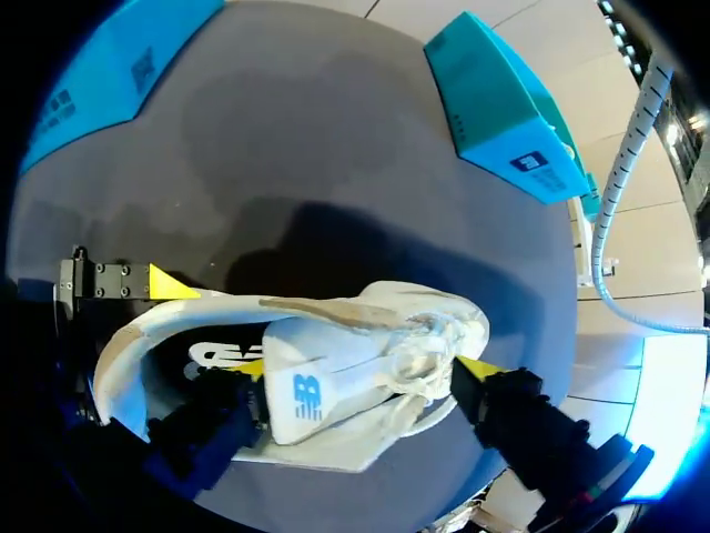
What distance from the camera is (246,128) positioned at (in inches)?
6.36

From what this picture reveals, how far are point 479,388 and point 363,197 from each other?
0.610 ft

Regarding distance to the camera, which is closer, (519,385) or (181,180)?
(519,385)

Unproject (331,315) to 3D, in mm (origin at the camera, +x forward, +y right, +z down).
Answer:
(93, -16, 17)

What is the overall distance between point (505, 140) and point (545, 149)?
0.07 m

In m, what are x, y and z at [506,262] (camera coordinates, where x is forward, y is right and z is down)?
(0.321, 0.213, -0.016)

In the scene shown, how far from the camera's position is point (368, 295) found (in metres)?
0.18

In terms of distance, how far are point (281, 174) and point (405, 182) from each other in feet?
0.42

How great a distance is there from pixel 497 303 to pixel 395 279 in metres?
0.18

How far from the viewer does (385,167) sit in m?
0.23

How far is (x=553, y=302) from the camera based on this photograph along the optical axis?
1.409 ft

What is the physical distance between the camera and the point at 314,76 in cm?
19.4

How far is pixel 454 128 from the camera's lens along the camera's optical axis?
28.2 centimetres

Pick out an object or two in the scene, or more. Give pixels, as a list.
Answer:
- raised tongue (302, 393)
- laces (428, 345)

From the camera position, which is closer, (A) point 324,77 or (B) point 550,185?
(A) point 324,77

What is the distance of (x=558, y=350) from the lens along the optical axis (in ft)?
1.50

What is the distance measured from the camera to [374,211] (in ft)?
0.71

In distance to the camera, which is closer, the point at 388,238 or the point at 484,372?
the point at 484,372
